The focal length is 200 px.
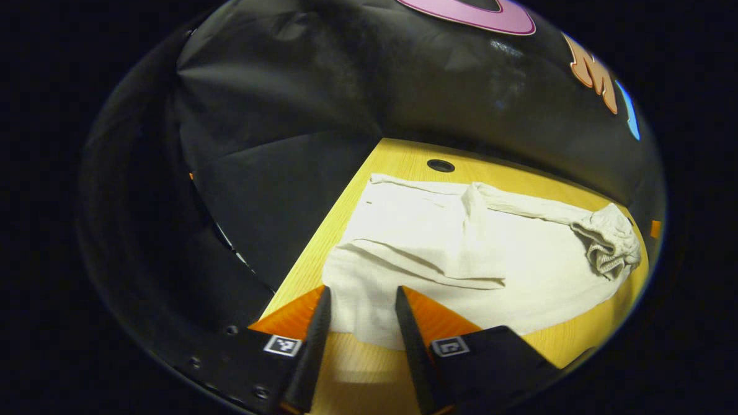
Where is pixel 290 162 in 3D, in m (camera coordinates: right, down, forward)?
(-0.169, -0.111, 0.395)

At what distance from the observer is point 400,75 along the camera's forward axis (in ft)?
0.931

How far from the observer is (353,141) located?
16.18 inches

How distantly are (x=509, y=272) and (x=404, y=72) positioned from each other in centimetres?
37.7

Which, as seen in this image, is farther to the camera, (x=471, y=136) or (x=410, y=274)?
(x=471, y=136)

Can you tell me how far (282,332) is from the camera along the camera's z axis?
0.070 metres

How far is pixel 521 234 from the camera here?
197mm

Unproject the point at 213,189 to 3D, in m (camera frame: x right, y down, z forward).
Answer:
(-0.370, -0.050, 0.366)

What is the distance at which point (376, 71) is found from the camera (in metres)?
0.287

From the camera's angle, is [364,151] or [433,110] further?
[364,151]

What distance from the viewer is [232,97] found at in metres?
0.260

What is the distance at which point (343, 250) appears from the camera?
17.7 centimetres

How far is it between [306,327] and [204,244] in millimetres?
527

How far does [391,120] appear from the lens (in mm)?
388

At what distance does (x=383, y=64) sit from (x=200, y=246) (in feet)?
2.106

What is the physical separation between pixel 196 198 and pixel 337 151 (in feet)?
1.256

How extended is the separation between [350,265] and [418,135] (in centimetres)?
36.9

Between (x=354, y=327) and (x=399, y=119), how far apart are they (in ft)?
1.361

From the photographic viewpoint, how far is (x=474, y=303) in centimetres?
12.4

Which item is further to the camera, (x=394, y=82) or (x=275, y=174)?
(x=275, y=174)

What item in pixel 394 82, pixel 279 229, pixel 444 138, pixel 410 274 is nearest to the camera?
pixel 410 274

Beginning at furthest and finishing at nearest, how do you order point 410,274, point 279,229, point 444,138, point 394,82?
point 279,229 → point 444,138 → point 394,82 → point 410,274

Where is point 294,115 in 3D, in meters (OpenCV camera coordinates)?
(-0.146, -0.206, 0.333)
